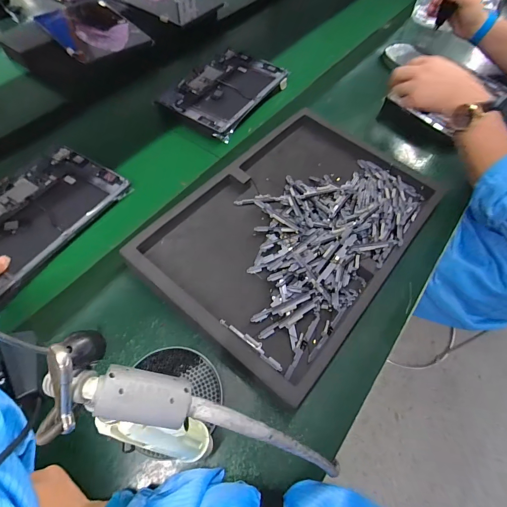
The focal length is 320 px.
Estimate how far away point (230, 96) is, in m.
0.657
